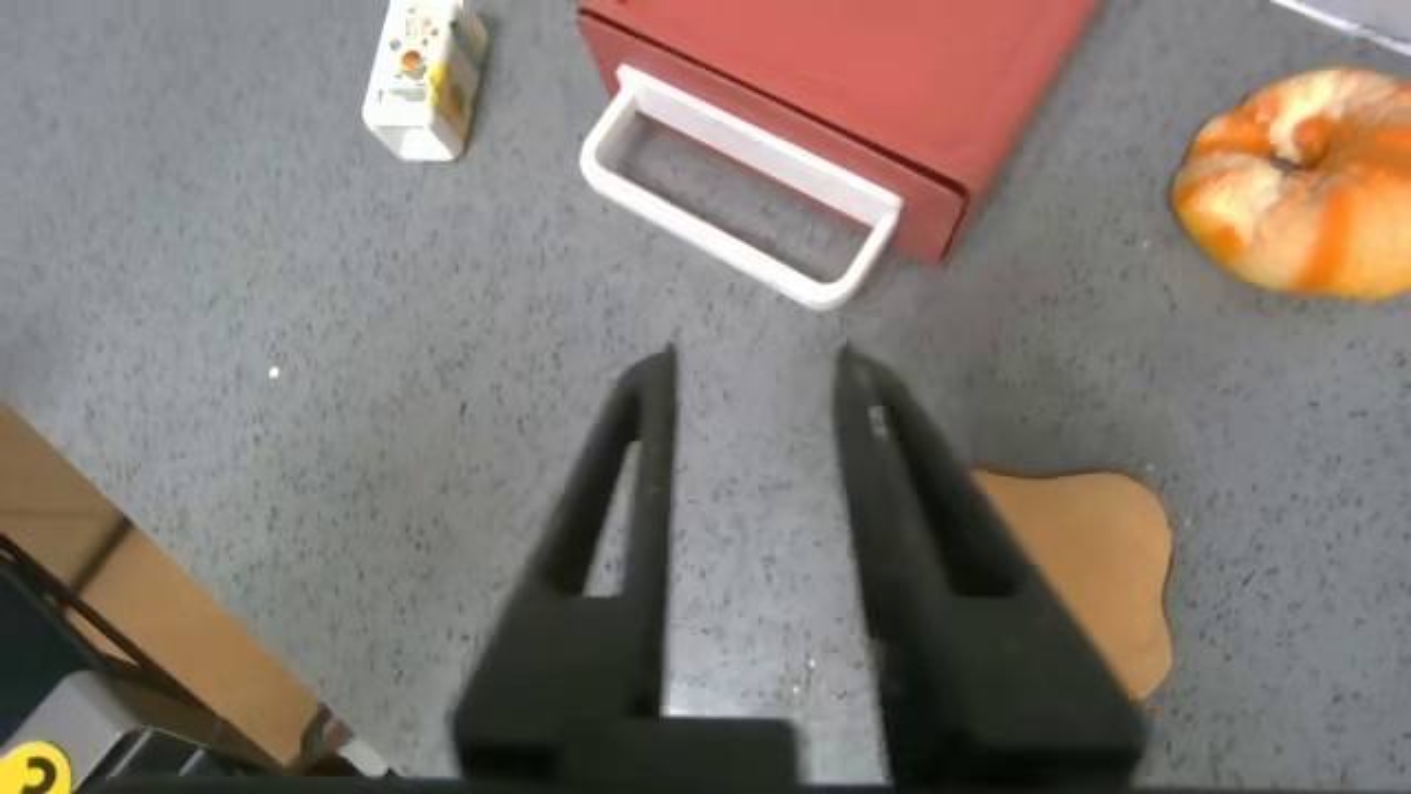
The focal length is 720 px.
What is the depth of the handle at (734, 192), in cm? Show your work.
True size ≈ 14.9 cm
Edges: (598, 124), (874, 262)
Size in the image = sqrt((874 - 598)^2 + (262 - 124)^2) = 309 px
Distance = focal length * true size / size in the image = 720 * 14.9 / 309 = 34.7 cm
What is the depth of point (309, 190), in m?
0.418
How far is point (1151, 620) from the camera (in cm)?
28.3
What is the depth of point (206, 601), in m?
0.416
